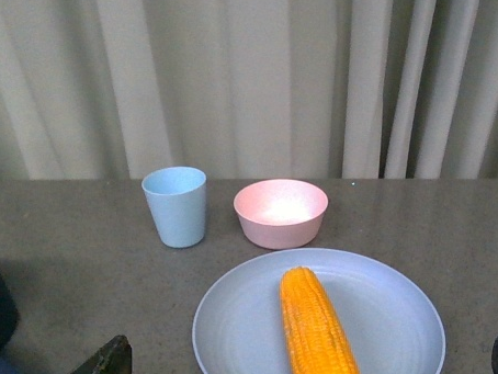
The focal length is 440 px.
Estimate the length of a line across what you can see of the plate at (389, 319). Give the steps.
True size ~ 21.4 cm
Opposite edges: (193, 341), (444, 341)
Size in pixels = 444 - 193 = 251 px
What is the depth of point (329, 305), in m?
0.392
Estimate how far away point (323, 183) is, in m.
0.691
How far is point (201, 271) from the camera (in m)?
0.506
